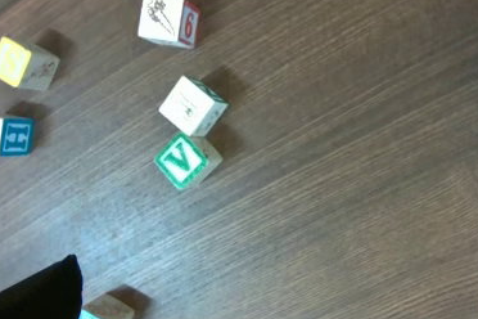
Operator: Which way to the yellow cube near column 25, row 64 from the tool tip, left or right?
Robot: left
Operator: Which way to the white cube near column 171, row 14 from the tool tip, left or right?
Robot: left
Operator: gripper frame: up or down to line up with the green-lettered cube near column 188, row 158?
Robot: down
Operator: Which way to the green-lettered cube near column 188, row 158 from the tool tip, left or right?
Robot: left
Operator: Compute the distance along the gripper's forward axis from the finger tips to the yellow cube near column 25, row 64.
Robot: 22 centimeters
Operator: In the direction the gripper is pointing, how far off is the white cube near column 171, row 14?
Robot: 22 centimeters
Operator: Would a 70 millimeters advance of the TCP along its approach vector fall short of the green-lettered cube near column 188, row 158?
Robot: yep
